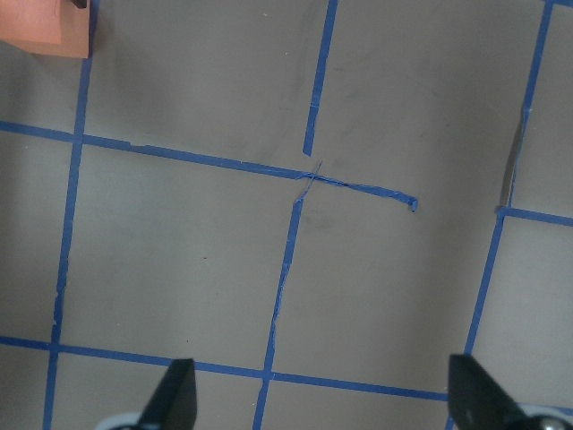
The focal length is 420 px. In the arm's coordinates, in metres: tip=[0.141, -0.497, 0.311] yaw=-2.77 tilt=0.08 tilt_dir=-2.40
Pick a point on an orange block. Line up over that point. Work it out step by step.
Orange block: at (50, 27)
Going straight down, the gripper lands at: (280, 247)
Error right in the picture ≈ -0.204 m
Error up in the picture ≈ 0.217 m
Picture right, in the arm's axes = (cos(yaw), sin(yaw)) = (cos(-2.77), sin(-2.77)) = (-0.932, -0.363)
Picture up, in the arm's axes = (-sin(yaw), cos(yaw)) = (0.363, -0.932)
Move = error right × picture right + error up × picture up = -0.204 × (-0.932, -0.363) + 0.217 × (0.363, -0.932) = (0.269, -0.128) m
New position = tip + move = (0.141, -0.497) + (0.269, -0.128) = (0.410, -0.625) m
Distance to move = √(0.269² + (-0.128)²) = 0.298 m
Lined up already (within 0.02 m)? 0.298 ≥ 0.02, so no
